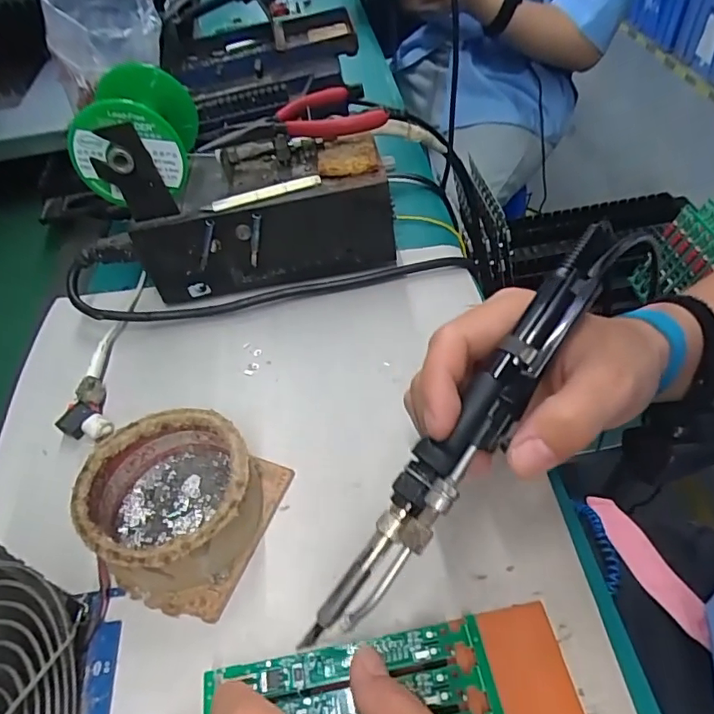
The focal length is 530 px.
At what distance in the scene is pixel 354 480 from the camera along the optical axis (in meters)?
0.297

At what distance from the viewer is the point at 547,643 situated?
240 mm

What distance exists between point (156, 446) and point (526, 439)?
0.678 ft

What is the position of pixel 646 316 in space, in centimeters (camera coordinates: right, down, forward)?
(15.7, -2.2, 28.5)

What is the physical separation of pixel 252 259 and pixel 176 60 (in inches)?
9.44

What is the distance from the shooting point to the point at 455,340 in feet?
0.736

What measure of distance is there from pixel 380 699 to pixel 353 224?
0.921ft

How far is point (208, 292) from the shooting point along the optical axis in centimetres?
39.2

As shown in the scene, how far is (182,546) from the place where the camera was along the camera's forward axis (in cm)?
23.6

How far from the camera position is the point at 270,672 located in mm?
228

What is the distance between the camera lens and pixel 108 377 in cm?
35.6

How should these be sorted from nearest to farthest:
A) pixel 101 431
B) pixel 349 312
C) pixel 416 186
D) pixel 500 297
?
pixel 500 297 → pixel 101 431 → pixel 349 312 → pixel 416 186

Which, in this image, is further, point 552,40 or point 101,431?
point 552,40

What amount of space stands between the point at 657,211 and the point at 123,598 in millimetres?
897

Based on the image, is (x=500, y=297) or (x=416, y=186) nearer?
(x=500, y=297)

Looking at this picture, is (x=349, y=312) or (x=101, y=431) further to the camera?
(x=349, y=312)

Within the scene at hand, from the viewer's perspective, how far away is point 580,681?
8.94 inches

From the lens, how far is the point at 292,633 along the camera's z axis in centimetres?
24.9

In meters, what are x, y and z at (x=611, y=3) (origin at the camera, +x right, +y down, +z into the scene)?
(0.379, -0.527, 0.786)

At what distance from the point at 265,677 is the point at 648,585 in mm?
355

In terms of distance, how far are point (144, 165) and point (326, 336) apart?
15.9 centimetres

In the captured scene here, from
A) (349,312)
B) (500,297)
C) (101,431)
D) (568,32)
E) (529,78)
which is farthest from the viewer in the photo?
(529,78)

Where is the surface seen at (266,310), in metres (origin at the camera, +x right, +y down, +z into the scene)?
(-0.066, -0.034, 0.384)
